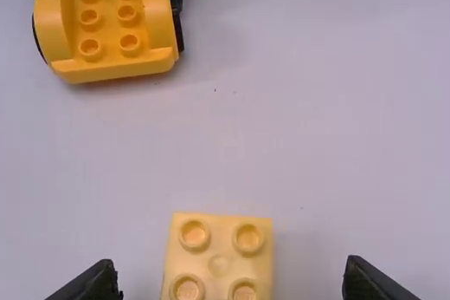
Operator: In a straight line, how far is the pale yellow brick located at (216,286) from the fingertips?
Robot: 0.2 inches.
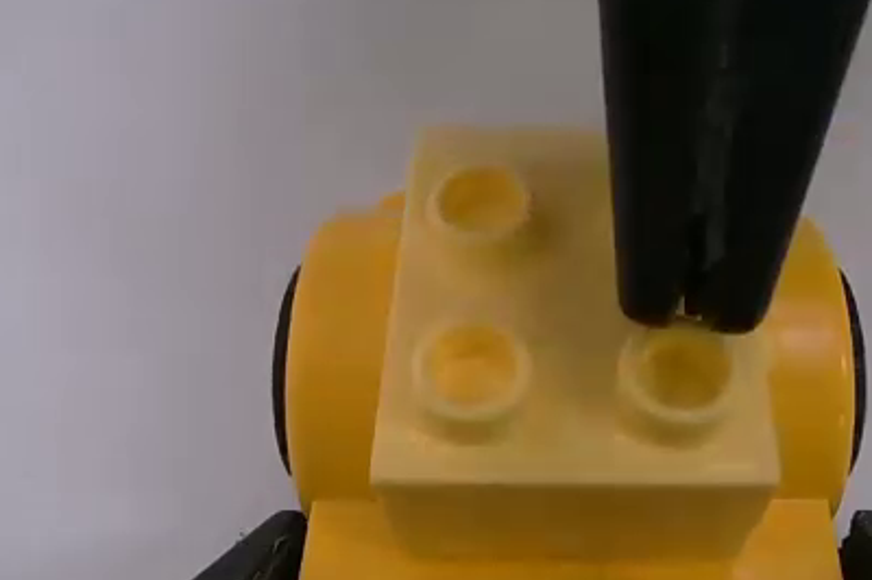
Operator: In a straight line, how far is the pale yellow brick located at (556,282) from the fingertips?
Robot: 1.6 inches.
